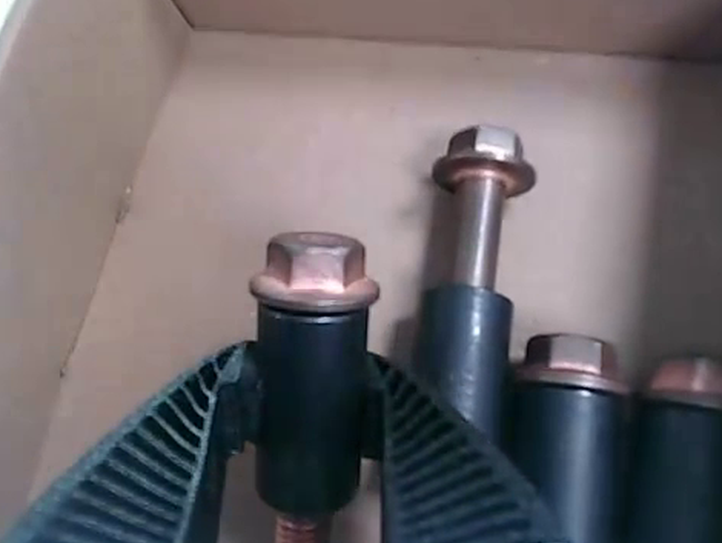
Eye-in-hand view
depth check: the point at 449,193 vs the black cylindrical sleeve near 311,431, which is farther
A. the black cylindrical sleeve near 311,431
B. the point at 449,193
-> B
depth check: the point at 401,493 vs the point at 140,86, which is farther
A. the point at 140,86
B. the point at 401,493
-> A
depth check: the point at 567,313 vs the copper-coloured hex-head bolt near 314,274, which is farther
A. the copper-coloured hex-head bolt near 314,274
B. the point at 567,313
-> B
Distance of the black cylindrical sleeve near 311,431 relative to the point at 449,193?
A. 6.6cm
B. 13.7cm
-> A
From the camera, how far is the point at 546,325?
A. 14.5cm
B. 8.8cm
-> A
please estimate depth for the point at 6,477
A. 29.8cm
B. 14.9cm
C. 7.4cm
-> B
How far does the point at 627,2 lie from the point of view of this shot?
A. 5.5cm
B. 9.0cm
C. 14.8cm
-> C
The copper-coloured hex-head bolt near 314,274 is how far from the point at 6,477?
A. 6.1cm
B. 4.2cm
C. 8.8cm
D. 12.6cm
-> C
